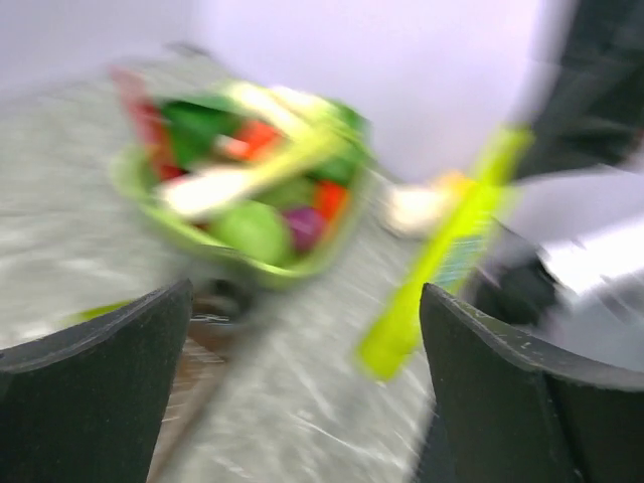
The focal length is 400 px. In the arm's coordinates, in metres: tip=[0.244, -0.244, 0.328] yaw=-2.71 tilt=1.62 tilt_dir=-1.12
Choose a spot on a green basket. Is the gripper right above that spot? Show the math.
Green basket: pixel (131, 168)
Where the gripper would land: (207, 475)
Gap right in the picture ≈ -0.162 m
Gap up in the picture ≈ 0.293 m
Picture right, in the arm's axes = (cos(yaw), sin(yaw)) = (cos(-2.71), sin(-2.71)) = (-0.908, -0.418)
Picture up, in the arm's axes = (-sin(yaw), cos(yaw)) = (0.418, -0.908)
Move = gap right × picture right + gap up × picture up = -0.162 × (-0.908, -0.418) + 0.293 × (0.418, -0.908) = (0.270, -0.198) m
Target = tip + move = (0.244, -0.244) + (0.270, -0.198) = (0.514, -0.442) m
Distance to move = √(0.270² + (-0.198)²) = 0.335 m
Lined up (within 0.02 m)? 0.335 ≥ 0.02, so no
